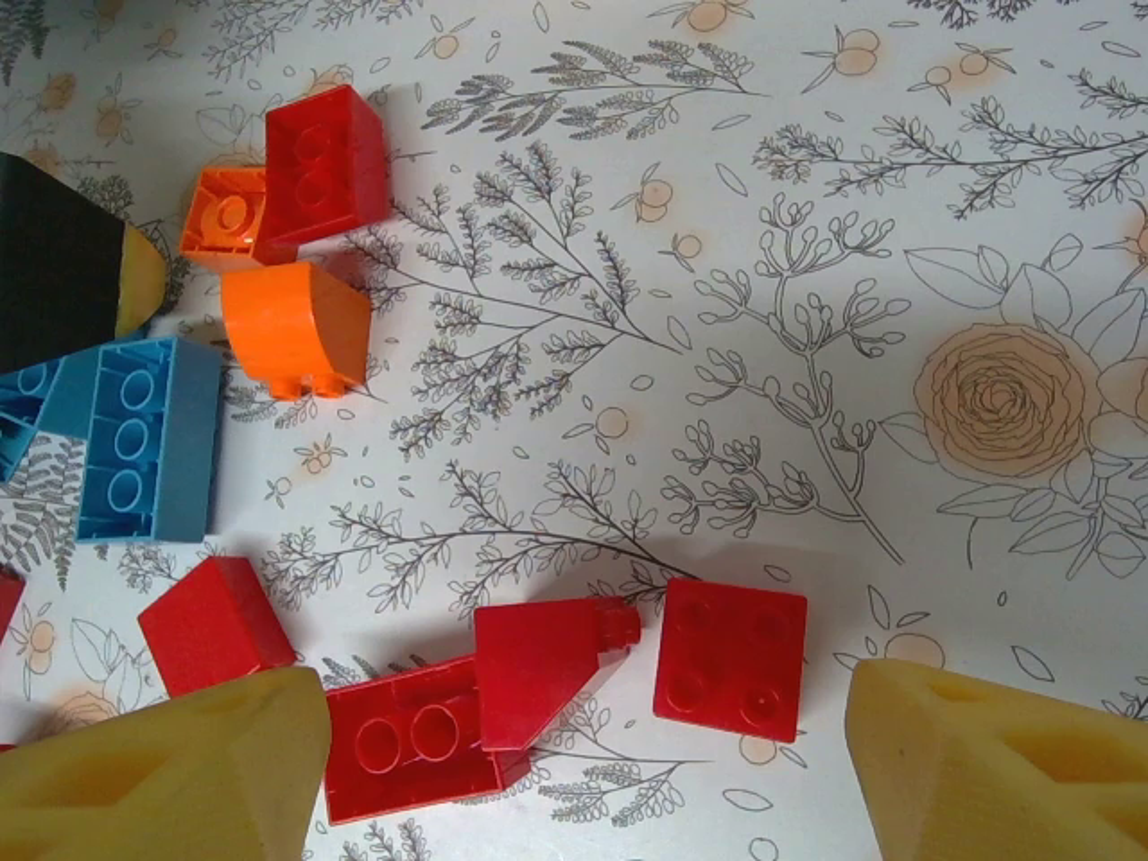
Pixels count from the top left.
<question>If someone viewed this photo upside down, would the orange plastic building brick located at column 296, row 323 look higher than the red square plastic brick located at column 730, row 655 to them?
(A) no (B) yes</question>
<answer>(A)</answer>
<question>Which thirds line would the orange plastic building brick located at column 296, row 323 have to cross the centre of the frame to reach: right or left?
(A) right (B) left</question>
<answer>(A)</answer>
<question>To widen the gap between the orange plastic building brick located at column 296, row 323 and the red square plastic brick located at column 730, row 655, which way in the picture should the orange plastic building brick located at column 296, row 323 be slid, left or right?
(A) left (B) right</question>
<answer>(A)</answer>
